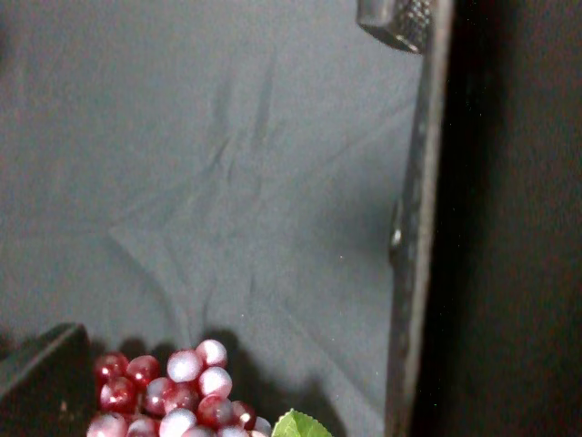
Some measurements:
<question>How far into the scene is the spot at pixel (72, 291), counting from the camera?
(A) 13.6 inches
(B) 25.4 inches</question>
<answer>A</answer>
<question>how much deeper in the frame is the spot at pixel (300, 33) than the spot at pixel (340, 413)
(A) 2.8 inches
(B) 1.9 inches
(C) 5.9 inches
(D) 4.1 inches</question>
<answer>A</answer>
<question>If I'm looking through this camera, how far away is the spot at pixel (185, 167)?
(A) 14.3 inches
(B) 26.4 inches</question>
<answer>A</answer>
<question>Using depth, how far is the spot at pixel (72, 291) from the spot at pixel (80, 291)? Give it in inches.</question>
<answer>0.2 inches</answer>
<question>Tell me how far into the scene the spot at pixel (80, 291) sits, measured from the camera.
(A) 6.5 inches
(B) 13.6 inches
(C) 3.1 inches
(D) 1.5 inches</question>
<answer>B</answer>
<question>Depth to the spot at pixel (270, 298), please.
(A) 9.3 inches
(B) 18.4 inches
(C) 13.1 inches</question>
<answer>C</answer>
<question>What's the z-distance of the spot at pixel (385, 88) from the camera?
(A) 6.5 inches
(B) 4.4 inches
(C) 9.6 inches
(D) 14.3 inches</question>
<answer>D</answer>
